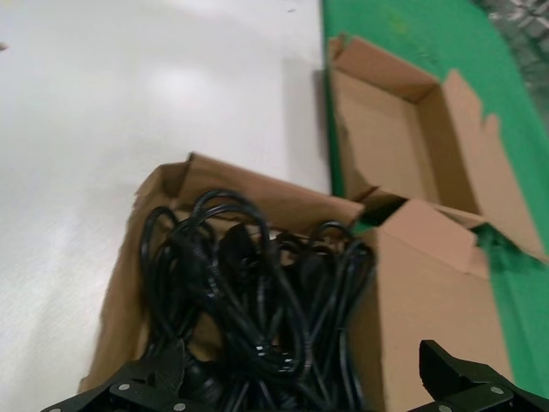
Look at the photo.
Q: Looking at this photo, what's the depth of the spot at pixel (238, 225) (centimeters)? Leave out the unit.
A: 29.7
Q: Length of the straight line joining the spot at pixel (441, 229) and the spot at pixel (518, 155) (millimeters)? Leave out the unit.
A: 416
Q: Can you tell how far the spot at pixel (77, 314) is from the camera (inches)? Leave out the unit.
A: 9.5
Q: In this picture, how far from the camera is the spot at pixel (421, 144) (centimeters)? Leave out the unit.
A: 51.9
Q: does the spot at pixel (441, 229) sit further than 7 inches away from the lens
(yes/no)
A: Yes
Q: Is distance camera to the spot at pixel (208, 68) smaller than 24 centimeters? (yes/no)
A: No
